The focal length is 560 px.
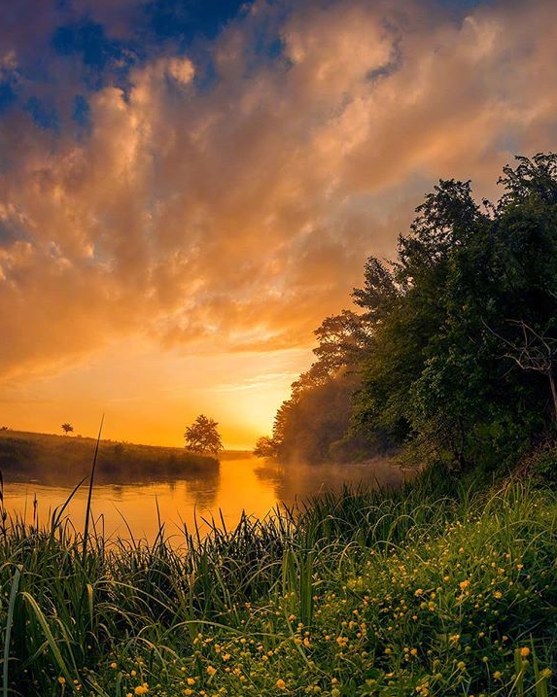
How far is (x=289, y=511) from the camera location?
8296mm

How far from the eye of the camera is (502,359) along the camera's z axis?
1411cm

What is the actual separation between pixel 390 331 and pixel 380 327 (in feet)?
9.82

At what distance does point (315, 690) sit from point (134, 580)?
3.77m

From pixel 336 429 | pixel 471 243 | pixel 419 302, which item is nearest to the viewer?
pixel 471 243

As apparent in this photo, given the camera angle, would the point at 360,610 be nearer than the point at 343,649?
No

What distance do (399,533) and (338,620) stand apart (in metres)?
3.62

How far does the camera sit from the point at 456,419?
17.1m

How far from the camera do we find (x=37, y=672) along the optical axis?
12.1 feet

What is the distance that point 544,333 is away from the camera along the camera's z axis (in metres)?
13.4

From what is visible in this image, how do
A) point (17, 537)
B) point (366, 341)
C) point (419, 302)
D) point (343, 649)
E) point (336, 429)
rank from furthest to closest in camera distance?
1. point (336, 429)
2. point (366, 341)
3. point (419, 302)
4. point (17, 537)
5. point (343, 649)

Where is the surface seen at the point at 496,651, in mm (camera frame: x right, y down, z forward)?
(1387, 1933, 3580)

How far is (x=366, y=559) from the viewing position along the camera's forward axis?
18.1ft

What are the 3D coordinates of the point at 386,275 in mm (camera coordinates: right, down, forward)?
(9360, -6323, 48334)

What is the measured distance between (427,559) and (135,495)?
27802 mm

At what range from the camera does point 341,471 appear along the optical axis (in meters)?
48.6

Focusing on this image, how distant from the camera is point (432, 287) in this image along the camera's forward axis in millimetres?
17757

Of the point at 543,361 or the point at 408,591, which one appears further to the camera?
the point at 543,361

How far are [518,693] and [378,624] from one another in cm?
142

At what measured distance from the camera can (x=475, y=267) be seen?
48.0ft

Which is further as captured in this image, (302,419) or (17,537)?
(302,419)

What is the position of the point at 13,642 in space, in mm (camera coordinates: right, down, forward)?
(-1776, 1965, 3705)

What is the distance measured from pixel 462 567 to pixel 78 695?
3061 millimetres
